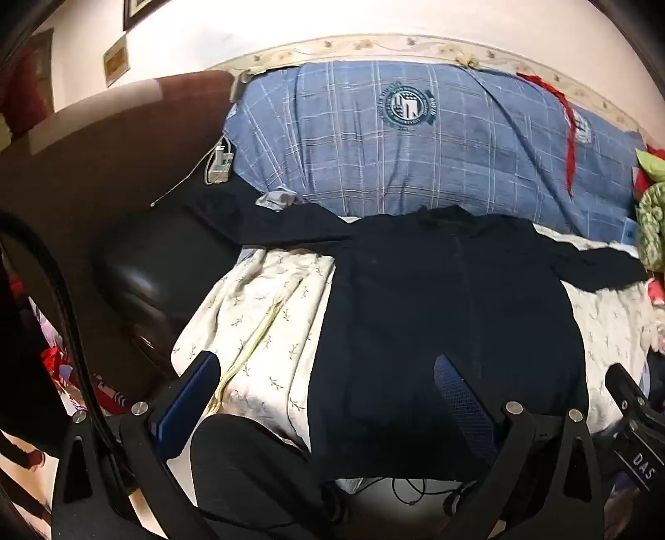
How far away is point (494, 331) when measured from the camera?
0.281 m

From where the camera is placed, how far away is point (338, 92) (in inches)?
22.15

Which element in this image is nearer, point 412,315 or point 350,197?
point 412,315

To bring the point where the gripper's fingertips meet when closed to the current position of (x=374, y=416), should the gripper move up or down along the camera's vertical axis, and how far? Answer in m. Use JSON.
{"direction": "down", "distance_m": 0.108}

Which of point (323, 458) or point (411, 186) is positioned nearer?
point (323, 458)

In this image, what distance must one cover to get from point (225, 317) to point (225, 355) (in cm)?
6.4

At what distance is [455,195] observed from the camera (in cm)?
57.3

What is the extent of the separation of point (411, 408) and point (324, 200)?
0.550 metres

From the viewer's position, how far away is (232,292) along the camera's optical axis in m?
0.377

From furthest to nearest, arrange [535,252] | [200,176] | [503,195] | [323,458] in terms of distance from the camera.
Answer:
[200,176]
[503,195]
[535,252]
[323,458]

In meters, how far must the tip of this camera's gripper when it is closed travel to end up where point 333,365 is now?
0.166

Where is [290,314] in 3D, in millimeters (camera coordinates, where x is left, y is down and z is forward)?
(51, 47, 341)

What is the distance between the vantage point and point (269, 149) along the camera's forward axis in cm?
63.7

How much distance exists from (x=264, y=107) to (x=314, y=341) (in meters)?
0.671

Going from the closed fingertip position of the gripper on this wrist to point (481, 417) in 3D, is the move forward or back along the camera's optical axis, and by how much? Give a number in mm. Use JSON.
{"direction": "back", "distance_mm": 67}

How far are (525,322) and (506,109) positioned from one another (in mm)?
598

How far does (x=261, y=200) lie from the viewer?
0.613 m

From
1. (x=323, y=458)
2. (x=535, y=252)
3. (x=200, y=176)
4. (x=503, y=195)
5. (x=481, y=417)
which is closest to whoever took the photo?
(x=481, y=417)

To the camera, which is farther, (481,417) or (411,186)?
(411,186)

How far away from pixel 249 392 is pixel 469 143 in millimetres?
714

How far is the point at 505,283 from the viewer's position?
0.341 metres

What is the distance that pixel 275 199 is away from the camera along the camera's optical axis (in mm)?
620

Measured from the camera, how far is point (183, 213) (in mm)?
504

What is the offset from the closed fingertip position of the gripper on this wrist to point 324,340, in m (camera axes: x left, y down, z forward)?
(0.004, 0.040, 0.179)

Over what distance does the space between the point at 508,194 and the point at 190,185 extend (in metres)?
0.854

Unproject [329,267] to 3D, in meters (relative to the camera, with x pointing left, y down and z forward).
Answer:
(-0.001, -0.020, 0.425)

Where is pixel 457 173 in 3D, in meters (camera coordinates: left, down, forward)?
(-0.329, -0.270, 0.557)
